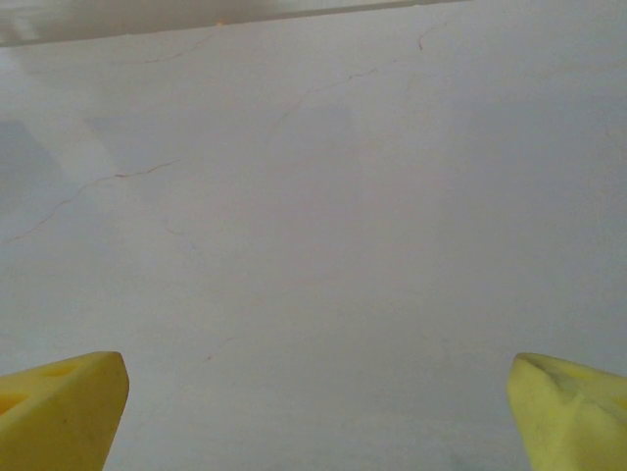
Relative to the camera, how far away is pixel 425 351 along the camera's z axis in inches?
6.32

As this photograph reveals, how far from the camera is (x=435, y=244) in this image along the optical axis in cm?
19.2

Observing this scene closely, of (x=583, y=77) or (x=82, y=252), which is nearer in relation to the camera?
(x=82, y=252)

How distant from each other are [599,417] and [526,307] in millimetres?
108

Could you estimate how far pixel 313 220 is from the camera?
21.5 centimetres

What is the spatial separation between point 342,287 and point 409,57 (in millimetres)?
212

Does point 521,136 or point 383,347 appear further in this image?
point 521,136

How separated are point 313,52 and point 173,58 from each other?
0.141m

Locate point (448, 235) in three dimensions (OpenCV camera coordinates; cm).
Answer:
(6.9, 0.0, 19.4)

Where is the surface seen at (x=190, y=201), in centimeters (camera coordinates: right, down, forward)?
(-7.6, -2.1, 24.1)

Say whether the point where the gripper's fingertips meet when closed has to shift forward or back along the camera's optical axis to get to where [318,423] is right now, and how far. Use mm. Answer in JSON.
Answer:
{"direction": "forward", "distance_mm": 56}

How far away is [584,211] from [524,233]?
0.033m

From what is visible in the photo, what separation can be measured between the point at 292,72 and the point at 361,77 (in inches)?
2.35

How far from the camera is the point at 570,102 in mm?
241

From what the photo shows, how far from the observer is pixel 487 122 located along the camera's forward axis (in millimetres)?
242

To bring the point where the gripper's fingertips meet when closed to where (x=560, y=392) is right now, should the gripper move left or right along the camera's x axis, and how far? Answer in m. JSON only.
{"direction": "right", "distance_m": 0.048}

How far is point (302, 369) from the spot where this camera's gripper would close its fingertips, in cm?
7.5

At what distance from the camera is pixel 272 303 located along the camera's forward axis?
0.613 feet

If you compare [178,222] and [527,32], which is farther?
[527,32]

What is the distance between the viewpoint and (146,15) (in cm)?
42.6

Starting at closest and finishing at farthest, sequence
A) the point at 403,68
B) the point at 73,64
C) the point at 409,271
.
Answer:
1. the point at 409,271
2. the point at 403,68
3. the point at 73,64

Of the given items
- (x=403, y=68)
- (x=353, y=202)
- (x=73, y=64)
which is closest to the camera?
(x=353, y=202)

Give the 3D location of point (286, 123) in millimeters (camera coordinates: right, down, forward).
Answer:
(-18, -80, 275)

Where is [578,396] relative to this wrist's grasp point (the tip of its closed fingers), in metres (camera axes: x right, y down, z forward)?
(0.048, -0.004, -0.023)

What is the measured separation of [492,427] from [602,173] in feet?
0.491

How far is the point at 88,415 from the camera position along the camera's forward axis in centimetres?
8.1

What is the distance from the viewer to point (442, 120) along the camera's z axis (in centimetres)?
24.9
